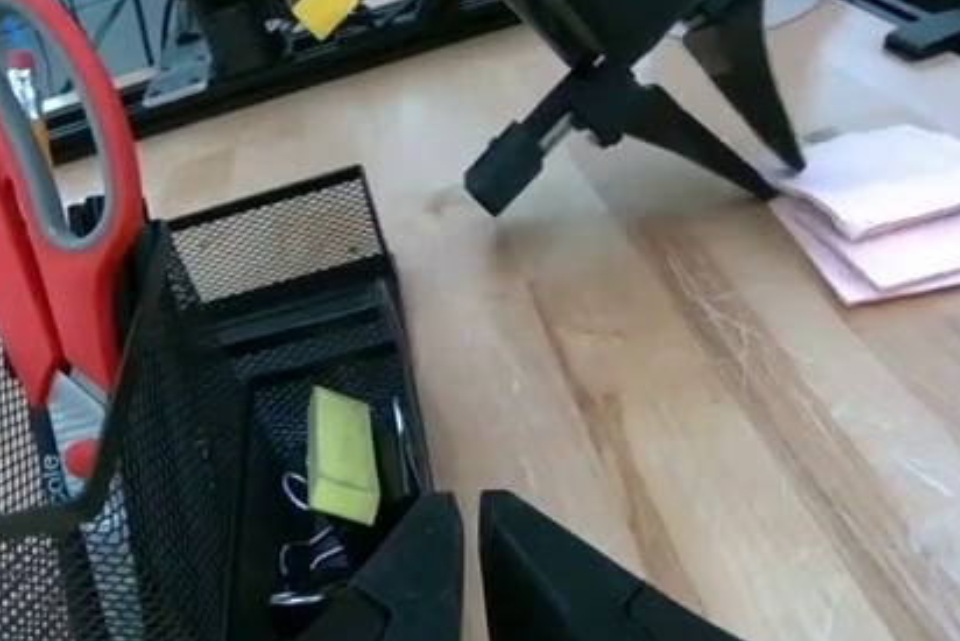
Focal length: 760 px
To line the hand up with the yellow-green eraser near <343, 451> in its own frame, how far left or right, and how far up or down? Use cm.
Aligning the claw with the yellow-green eraser near <343, 451> in the gripper's own frame takes 2.4 cm to the left and 4.0 cm down.

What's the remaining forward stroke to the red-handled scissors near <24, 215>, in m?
Around 0.088 m to go.

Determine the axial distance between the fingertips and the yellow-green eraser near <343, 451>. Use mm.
108 mm or so.

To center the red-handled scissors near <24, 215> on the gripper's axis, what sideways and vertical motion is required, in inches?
Shift 3.9 in to the left and 1.2 in up.

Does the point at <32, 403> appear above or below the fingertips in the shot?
The point at <32, 403> appears above the fingertips in the shot.

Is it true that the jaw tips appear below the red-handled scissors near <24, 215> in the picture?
Yes.

